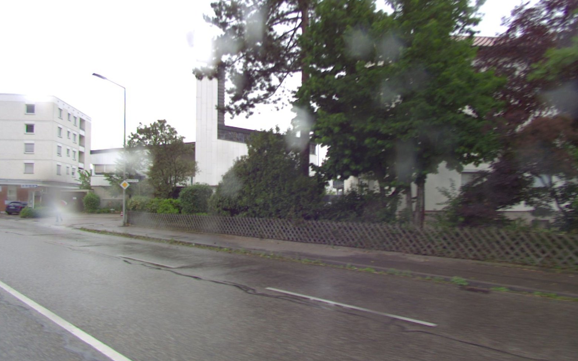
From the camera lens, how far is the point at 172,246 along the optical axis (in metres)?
13.2

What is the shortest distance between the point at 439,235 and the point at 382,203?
2.13 metres

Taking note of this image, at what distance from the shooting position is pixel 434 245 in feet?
33.2

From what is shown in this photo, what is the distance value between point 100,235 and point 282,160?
10331mm

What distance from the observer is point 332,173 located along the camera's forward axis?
14417 millimetres

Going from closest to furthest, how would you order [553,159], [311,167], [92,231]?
[553,159]
[311,167]
[92,231]

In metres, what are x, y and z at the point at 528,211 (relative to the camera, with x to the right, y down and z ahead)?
(5.66, 0.71, 9.06)

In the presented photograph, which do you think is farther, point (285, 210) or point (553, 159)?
point (285, 210)

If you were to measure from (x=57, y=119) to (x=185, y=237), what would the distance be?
49.7 metres

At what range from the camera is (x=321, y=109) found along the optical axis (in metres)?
10.4

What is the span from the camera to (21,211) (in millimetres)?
33401

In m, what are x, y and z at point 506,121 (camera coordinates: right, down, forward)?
(5.86, -1.54, 10.37)

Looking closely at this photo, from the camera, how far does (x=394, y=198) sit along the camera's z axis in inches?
451

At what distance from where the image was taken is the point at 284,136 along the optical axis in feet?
46.5

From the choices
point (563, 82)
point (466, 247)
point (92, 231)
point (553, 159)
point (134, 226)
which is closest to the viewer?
point (553, 159)

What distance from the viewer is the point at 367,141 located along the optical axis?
11173 millimetres

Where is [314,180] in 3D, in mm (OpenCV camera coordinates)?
(880, -14, 12935)

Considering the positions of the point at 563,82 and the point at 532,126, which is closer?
the point at 532,126

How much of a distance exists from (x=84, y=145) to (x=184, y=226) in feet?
179

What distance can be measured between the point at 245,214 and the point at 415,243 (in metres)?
7.10

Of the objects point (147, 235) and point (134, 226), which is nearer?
point (147, 235)

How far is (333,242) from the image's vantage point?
12.0 m

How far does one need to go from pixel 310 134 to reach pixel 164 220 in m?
9.96
